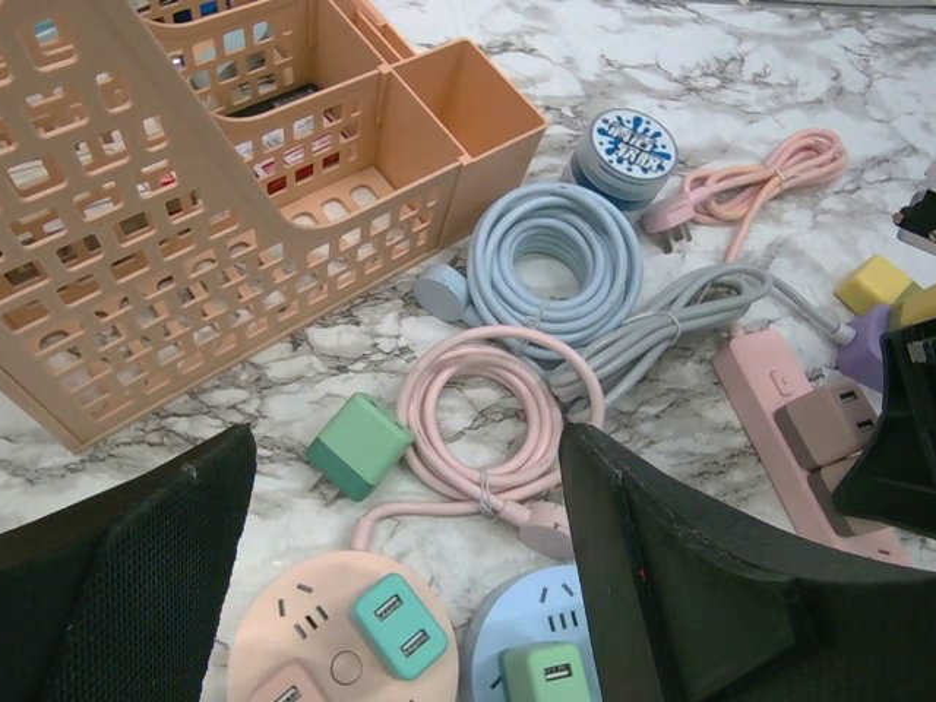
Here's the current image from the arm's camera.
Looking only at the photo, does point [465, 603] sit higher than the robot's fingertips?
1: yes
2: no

2

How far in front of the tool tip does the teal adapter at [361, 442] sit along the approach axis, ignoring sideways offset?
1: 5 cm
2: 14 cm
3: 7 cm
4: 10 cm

4

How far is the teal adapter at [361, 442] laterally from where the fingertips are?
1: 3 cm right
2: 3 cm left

2

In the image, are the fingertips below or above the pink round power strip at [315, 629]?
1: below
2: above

2

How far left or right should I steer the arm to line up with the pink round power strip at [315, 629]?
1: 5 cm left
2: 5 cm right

1

